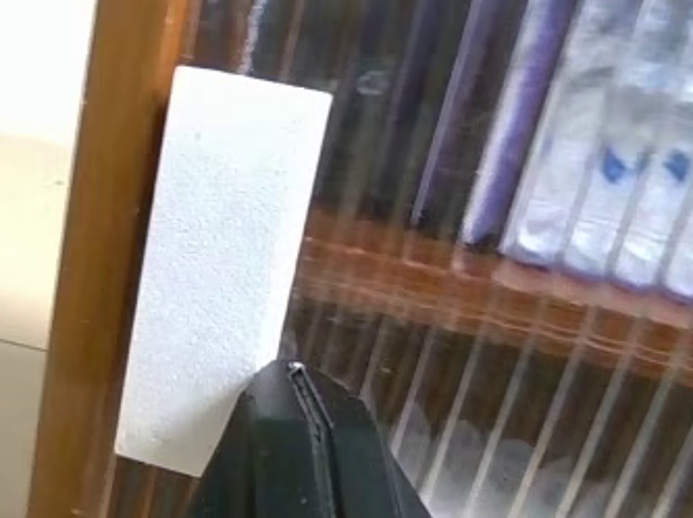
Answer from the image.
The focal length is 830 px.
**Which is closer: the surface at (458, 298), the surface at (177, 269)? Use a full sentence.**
Of the surface at (458, 298) and the surface at (177, 269), the one in front from the camera's view is the surface at (177, 269).

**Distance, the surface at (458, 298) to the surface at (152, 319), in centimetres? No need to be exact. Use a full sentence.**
Measured point to point, the surface at (458, 298) and the surface at (152, 319) are 5 cm apart.

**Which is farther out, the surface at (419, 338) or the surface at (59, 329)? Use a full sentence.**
Out of the surface at (419, 338) and the surface at (59, 329), the one further from the camera is the surface at (419, 338).

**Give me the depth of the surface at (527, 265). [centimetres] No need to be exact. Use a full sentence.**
In camera coordinates, the surface at (527, 265) has a depth of 12 cm.

